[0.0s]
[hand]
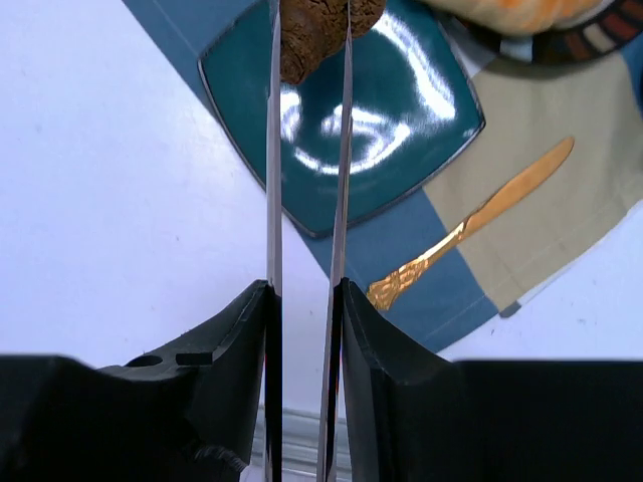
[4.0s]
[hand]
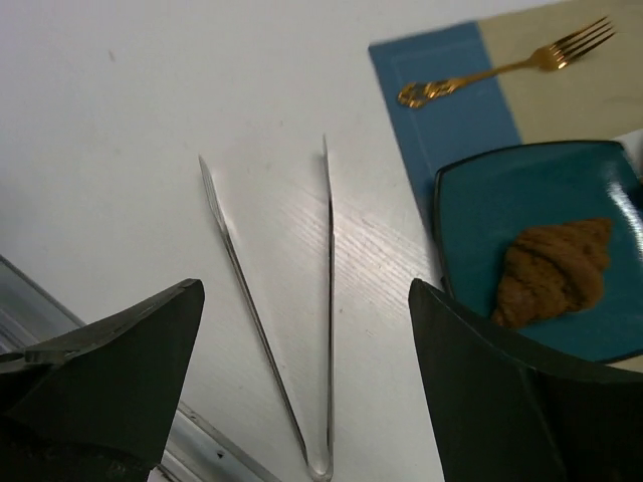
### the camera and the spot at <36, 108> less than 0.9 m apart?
Yes.

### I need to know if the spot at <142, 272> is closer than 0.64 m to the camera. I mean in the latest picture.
Yes.

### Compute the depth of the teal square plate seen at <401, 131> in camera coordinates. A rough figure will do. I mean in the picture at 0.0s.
0.31 m.

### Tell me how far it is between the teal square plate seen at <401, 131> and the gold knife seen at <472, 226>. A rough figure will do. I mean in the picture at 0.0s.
0.10 m.

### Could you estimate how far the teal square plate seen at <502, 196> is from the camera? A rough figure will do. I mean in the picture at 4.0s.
0.33 m.

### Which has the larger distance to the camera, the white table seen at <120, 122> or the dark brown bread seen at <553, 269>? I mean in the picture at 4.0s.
The white table.

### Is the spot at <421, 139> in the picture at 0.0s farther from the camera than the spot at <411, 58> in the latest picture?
No.

